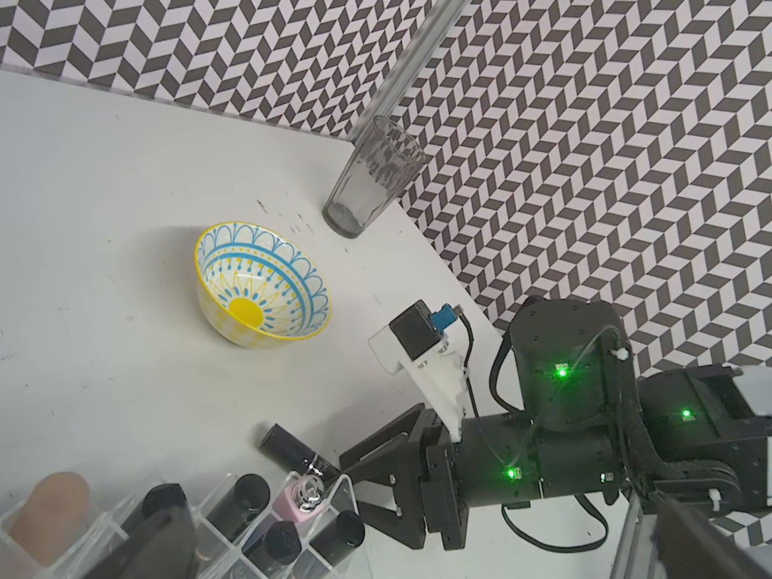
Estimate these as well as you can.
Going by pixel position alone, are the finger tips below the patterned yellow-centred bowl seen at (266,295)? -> Yep.
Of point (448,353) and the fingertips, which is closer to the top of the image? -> Point (448,353) is nearer the top of the image than the fingertips.
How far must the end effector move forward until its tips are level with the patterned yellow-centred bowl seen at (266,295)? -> Close to 12.6 inches.
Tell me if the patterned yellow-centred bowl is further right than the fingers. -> nope
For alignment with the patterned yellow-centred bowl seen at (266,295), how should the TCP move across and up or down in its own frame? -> It's 5.1 inches left and 6.0 inches down.
